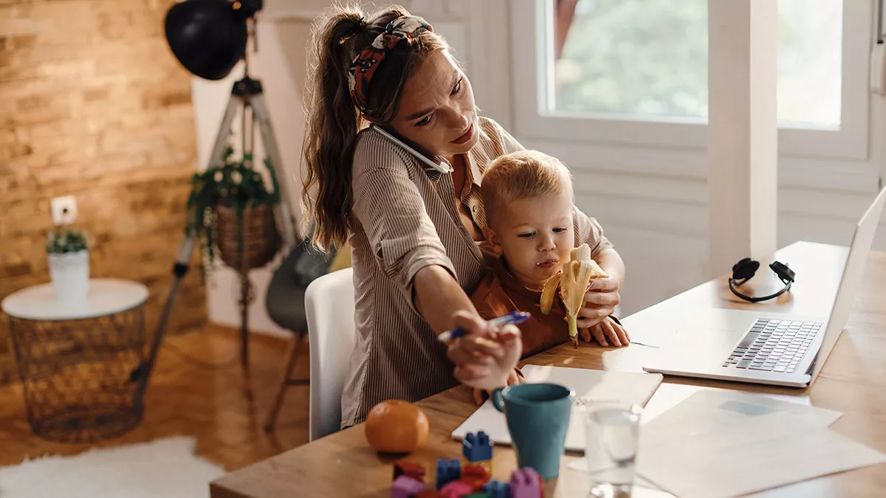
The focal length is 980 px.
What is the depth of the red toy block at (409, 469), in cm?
104.5
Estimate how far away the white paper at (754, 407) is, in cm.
125.3
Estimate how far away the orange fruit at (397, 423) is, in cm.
115.0
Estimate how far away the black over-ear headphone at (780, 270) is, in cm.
183.0
